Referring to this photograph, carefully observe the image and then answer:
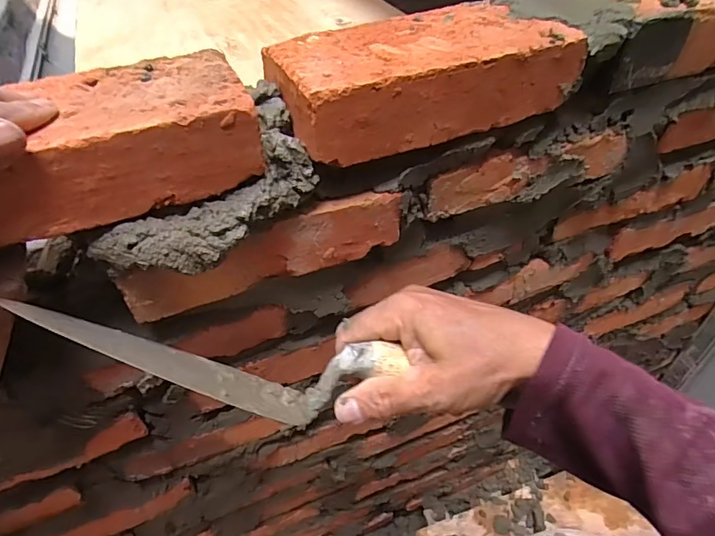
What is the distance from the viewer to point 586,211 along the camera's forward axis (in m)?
0.43

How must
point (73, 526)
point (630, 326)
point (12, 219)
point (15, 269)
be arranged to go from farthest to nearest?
point (630, 326) → point (73, 526) → point (15, 269) → point (12, 219)

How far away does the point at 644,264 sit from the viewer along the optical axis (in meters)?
0.55

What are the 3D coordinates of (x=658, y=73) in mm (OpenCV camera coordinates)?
(225, -145, 353)

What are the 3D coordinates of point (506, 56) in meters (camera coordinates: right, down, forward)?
(0.089, -0.127, 0.282)

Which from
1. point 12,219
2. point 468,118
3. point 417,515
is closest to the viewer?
point 12,219

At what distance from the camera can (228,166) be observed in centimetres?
25.6

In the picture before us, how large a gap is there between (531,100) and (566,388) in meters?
0.19

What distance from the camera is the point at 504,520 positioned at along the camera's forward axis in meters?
0.74

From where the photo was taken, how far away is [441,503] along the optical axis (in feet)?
2.52

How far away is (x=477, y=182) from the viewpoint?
0.35 m

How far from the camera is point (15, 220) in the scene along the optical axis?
0.740ft

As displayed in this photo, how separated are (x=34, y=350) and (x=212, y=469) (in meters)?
0.22

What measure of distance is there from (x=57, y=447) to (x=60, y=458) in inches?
0.65

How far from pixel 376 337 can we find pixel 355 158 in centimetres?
11.0

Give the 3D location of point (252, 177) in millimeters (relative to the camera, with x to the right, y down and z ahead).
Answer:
(-60, -52, 268)

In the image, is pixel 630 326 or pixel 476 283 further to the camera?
pixel 630 326

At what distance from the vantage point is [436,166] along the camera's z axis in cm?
32.2

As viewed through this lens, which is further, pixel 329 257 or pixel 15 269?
pixel 329 257

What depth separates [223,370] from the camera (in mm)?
273

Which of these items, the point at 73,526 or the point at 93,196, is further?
the point at 73,526

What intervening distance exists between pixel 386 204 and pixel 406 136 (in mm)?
48

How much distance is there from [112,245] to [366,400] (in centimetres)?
16.4
